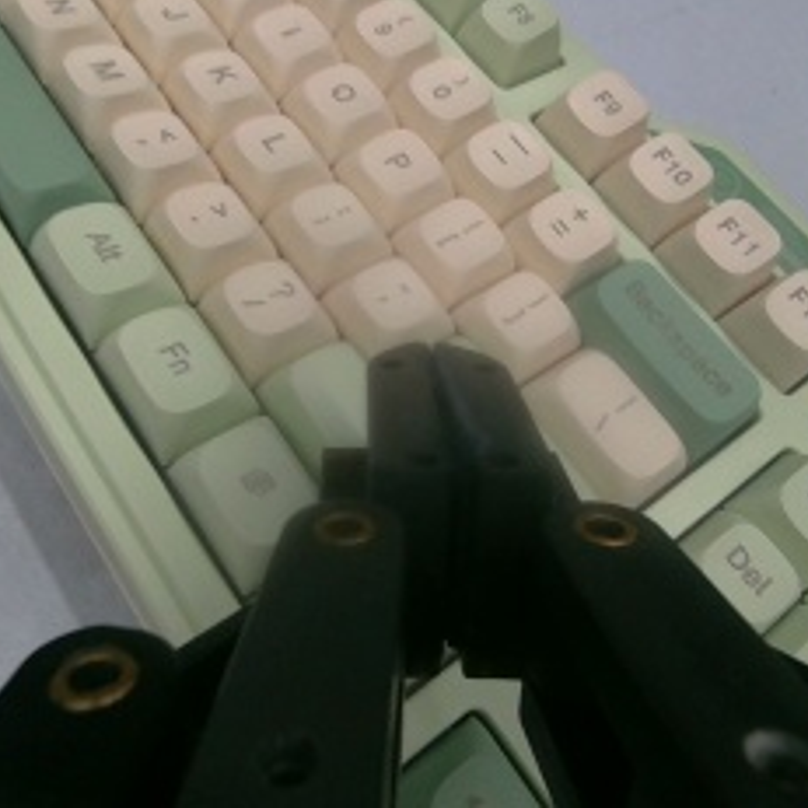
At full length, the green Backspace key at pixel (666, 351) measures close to 0.036 meters.
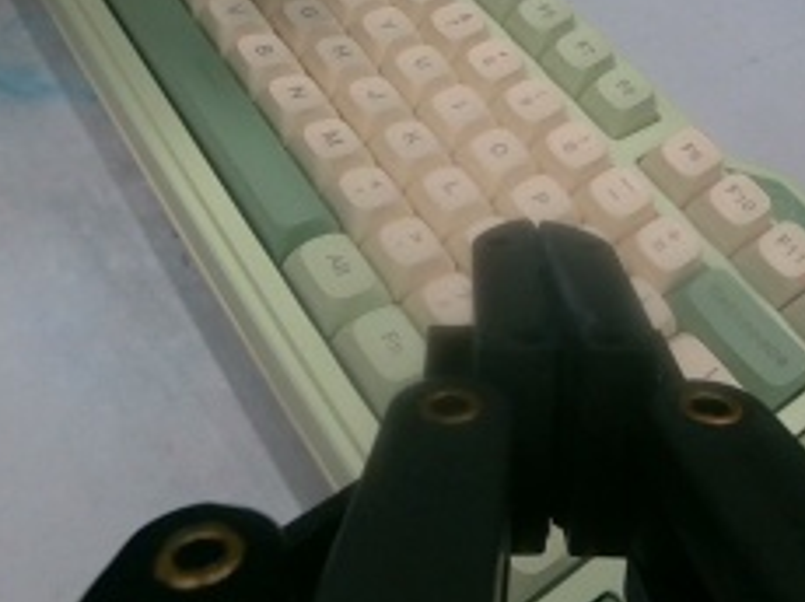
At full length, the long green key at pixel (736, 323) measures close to 0.036 meters.
